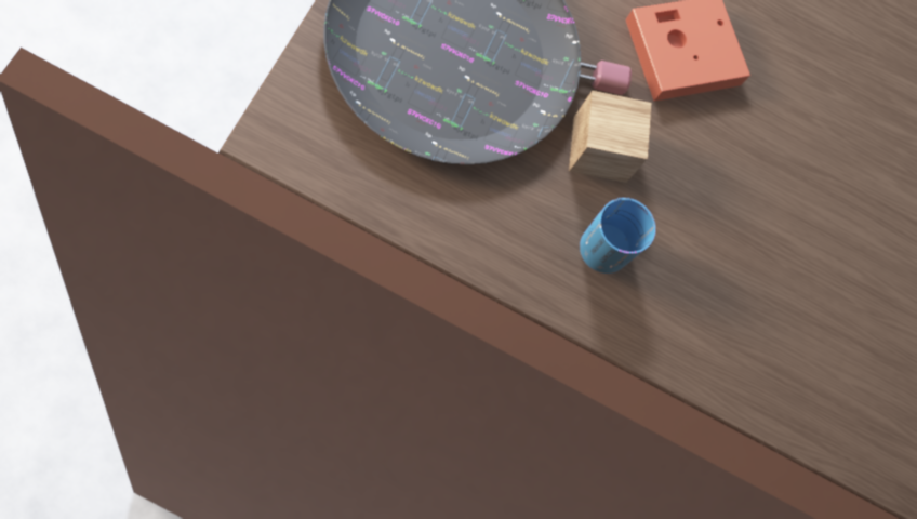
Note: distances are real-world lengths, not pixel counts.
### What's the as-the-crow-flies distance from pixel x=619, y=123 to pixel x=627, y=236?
0.10 m

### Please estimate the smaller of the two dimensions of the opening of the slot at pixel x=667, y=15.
0.01 m

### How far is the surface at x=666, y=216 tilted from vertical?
90 degrees

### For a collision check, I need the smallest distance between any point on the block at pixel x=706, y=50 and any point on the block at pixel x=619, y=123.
0.04 m

